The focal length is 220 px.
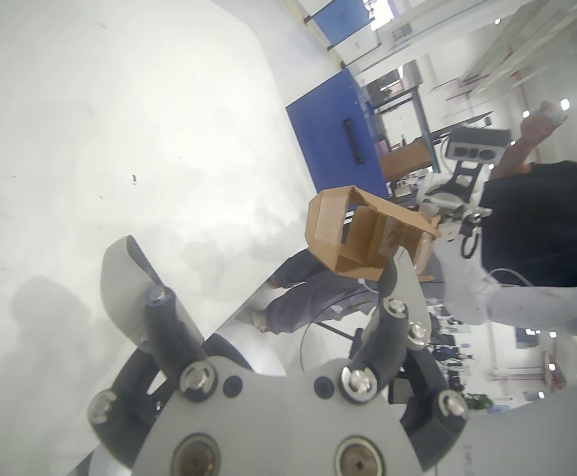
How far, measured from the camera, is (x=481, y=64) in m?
4.743

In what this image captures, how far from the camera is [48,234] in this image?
172mm

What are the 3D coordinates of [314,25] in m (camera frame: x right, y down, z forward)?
(0.601, -3.758, 3.595)

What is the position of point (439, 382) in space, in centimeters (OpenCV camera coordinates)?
(5.6, 5.1, 7.2)

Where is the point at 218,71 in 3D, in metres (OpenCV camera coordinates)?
(-0.123, -0.330, 0.415)

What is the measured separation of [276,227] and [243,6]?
2.872 metres

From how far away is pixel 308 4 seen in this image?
125.66 inches

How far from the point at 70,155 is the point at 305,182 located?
524 millimetres

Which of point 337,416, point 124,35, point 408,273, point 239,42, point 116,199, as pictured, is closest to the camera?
point 337,416

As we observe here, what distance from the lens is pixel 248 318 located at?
1.040 metres

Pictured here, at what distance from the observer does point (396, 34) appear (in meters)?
4.214

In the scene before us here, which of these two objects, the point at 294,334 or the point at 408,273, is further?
the point at 294,334

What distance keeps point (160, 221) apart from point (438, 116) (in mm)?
7478

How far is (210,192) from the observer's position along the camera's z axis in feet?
1.091

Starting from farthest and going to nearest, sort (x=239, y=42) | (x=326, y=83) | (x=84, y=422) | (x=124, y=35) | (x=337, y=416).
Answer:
(x=326, y=83) > (x=239, y=42) > (x=124, y=35) > (x=84, y=422) > (x=337, y=416)

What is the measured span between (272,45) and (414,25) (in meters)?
3.846

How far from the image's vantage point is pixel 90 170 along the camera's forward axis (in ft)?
0.684

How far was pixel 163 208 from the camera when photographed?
264mm

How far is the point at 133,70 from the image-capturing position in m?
0.267

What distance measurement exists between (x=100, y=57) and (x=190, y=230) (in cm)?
23.4

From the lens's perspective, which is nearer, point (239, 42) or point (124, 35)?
point (124, 35)

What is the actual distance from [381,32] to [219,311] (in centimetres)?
647.8

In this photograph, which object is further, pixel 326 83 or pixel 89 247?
pixel 326 83
